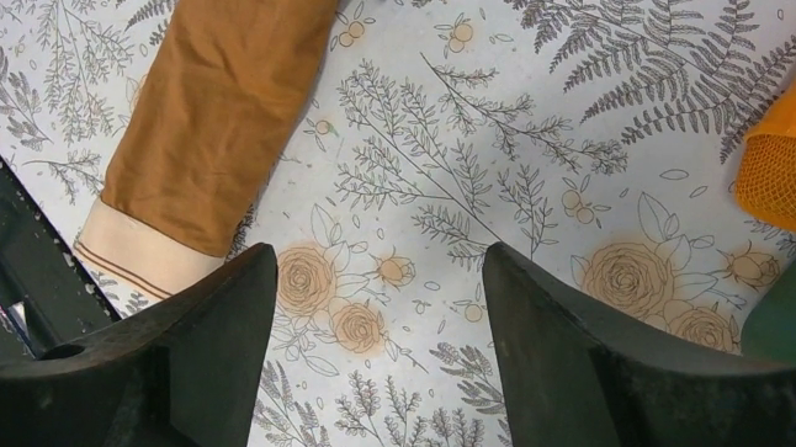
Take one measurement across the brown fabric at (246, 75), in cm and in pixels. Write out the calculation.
Real size ~ 9.0 cm
Edge pixels: (163, 42), (306, 99)
Size in pixels = sqrt((306 - 163)**2 + (99 - 42)**2) = 154 px
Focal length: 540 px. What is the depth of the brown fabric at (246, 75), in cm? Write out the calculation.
Distance from the camera = focal length * real size / size in pixels = 540 * 9.0 / 154 = 31.6 cm
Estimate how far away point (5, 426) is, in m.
0.048
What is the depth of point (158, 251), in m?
0.293
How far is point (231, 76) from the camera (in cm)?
29.6
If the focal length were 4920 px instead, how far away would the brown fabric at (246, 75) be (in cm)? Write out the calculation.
Distance from the camera = focal length * real size / size in pixels = 4920 * 9.0 / 154 = 287.5 cm
